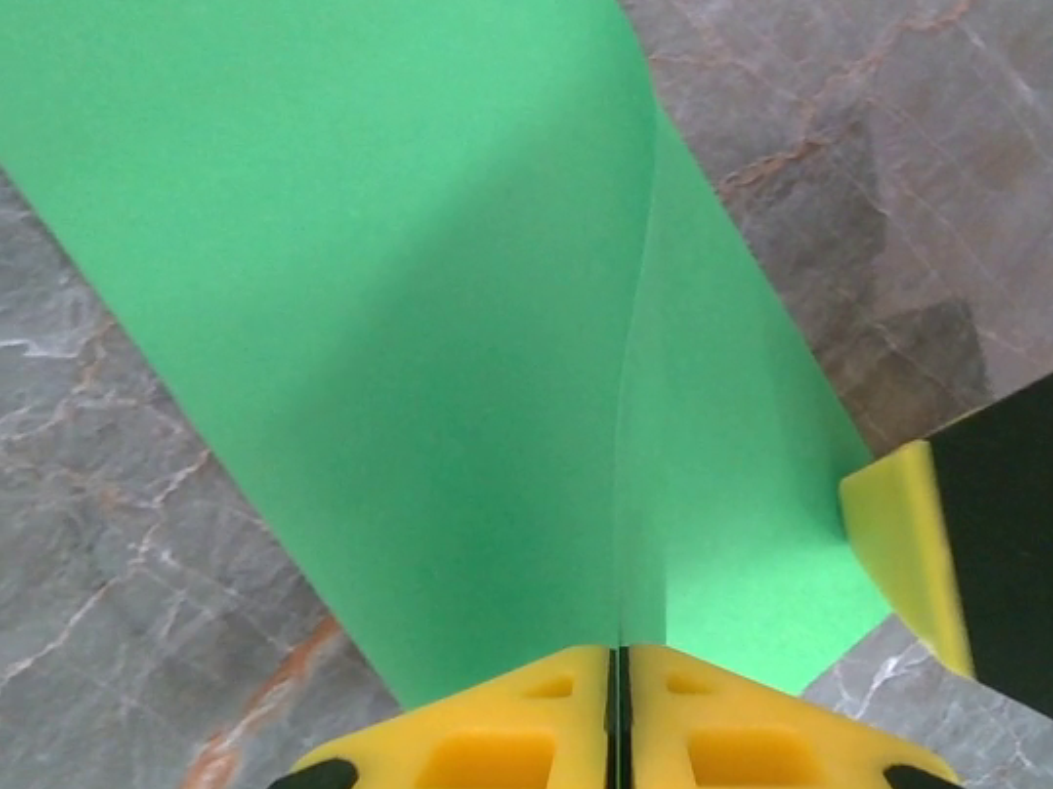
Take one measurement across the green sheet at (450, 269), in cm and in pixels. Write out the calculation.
Physical span ~ 9.3 cm
Opposite edges: (214, 444), (660, 115)
Span in pixels = sqrt((660 - 214)**2 + (444 - 115)**2) = 554 px
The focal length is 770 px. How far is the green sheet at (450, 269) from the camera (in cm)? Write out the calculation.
Depth = focal length * physical span / span in pixels = 770 * 9.3 / 554 = 12.9 cm
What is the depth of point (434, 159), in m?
0.128
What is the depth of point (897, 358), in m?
0.151
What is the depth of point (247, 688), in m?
0.118
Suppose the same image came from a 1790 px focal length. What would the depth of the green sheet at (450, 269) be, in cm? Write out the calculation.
Depth = focal length * physical span / span in pixels = 1790 * 9.3 / 554 = 30.0 cm
